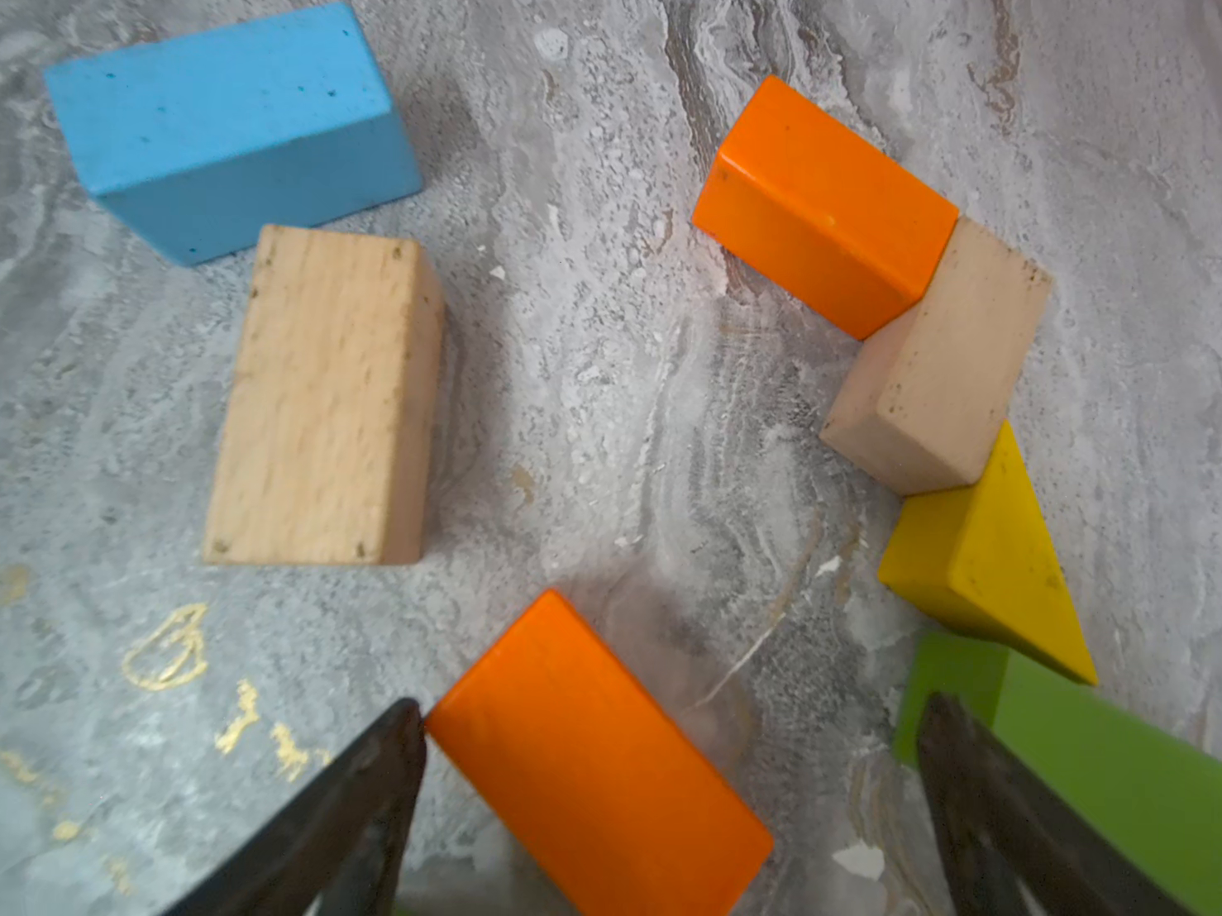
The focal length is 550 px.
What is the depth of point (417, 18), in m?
0.155
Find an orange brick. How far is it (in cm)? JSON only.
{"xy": [594, 765], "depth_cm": 9.6}
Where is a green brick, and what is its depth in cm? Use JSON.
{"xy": [1119, 765], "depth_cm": 11.6}
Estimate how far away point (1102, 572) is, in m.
0.160
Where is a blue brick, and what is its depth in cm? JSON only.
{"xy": [231, 125], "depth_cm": 10.9}
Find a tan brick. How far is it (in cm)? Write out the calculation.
Position in the image: (326, 396)
Endpoints: (311, 564), (350, 233)
Span in the image = √((350 − 311)² + (564 − 233)²) = 333 px
True span ≈ 5.9 cm
Distance from the camera = focal length × true span ÷ span in the image = 550 × 5.9 ÷ 333 = 9.7 cm
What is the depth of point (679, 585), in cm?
13.5
